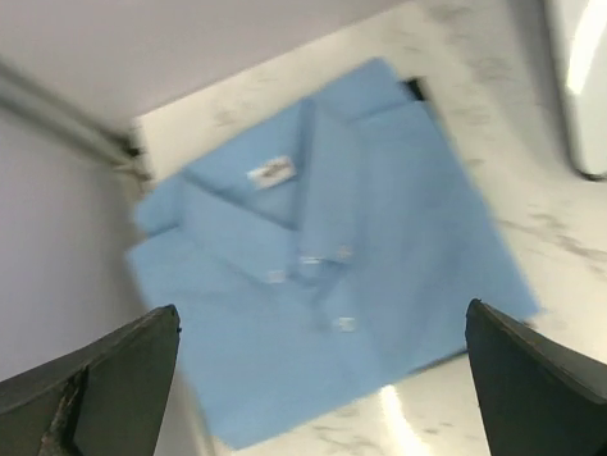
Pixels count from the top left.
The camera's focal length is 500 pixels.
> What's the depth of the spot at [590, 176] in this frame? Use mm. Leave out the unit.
389
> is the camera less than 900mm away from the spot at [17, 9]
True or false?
True.
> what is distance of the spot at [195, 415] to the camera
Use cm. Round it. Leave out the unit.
45
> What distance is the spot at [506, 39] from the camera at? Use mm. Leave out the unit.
450
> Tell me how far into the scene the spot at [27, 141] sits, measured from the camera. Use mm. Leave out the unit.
415
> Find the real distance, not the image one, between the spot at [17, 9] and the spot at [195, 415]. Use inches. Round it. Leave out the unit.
14
